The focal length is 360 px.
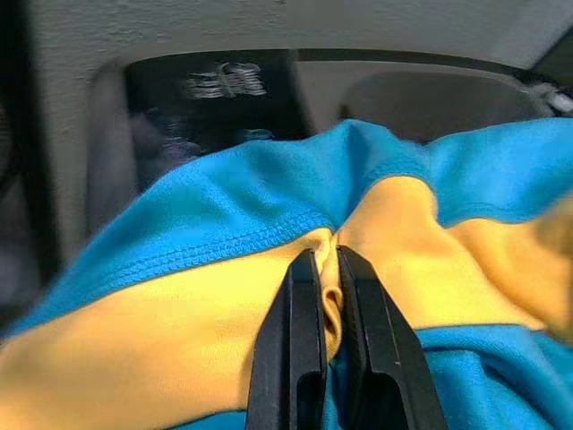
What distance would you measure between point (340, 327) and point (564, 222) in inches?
3.56

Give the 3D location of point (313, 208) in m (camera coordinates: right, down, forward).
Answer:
(0.008, -0.001, 0.113)

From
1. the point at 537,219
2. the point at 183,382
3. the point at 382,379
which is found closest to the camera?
the point at 382,379

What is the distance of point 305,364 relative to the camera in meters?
0.070

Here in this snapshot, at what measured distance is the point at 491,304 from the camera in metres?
0.099

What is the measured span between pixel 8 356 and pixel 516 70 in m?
0.397

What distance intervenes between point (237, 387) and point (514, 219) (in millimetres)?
108

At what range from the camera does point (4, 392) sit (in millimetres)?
92

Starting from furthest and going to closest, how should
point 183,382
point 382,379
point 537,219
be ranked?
point 537,219, point 183,382, point 382,379

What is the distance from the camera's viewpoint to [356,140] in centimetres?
13.3

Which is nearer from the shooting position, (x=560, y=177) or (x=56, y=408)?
(x=56, y=408)

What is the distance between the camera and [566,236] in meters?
0.120

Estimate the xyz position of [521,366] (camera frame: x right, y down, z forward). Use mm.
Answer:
(60, 40, 92)

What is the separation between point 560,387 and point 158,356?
104 mm

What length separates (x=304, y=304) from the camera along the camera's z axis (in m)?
0.083

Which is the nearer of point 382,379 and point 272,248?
point 382,379

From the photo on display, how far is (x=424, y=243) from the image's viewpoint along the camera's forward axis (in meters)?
0.108

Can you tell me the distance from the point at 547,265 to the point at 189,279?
4.47 inches

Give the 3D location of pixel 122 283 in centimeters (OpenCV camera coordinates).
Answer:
(-4.6, 2.1, 10.1)

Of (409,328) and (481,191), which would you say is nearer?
(409,328)

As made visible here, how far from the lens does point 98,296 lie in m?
0.102

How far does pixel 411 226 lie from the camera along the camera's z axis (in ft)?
0.363

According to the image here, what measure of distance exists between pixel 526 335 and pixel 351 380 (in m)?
0.055
